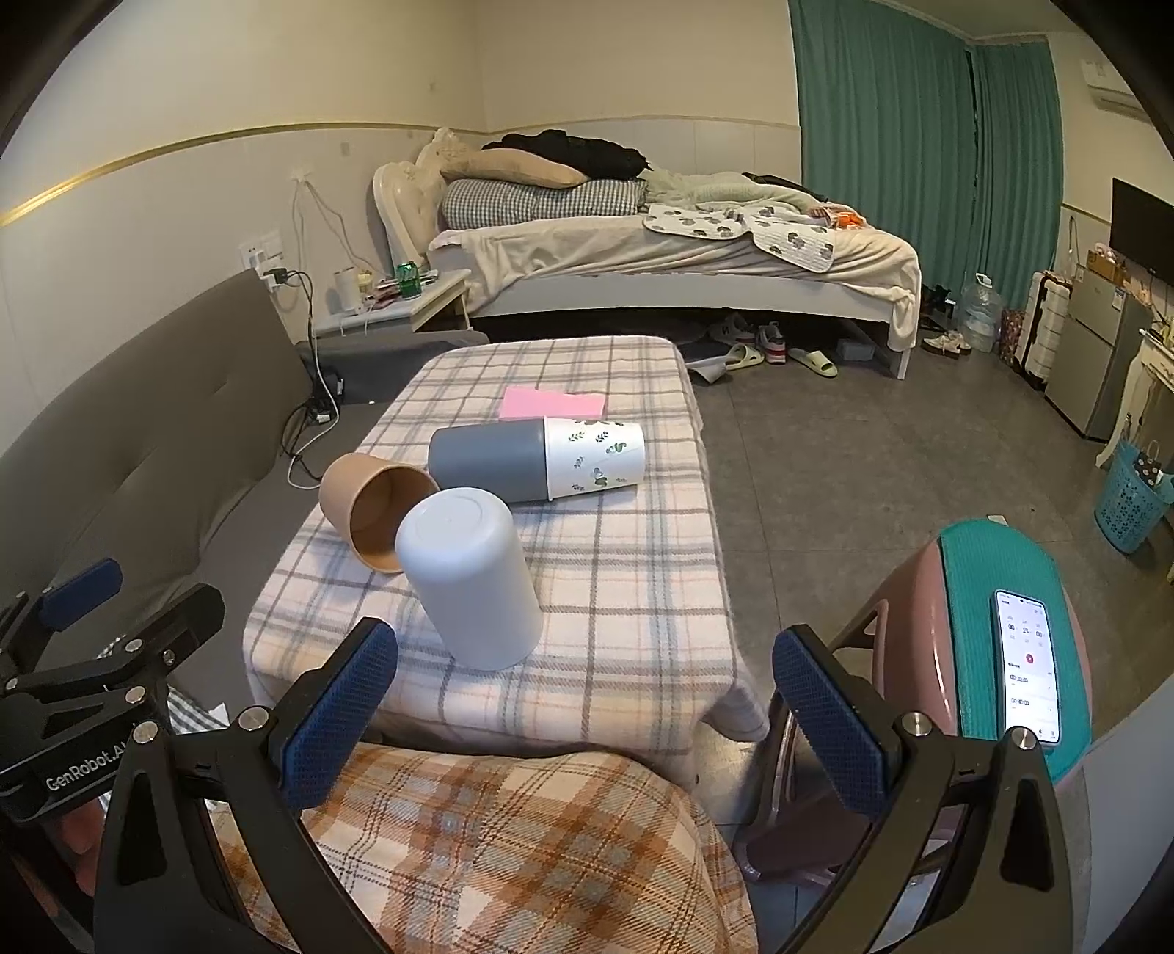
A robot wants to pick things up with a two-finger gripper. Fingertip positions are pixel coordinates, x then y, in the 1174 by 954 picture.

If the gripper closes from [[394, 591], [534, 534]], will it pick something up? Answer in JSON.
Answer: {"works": true}

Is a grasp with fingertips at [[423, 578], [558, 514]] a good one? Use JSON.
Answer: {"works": false, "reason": "finger_hits_object"}

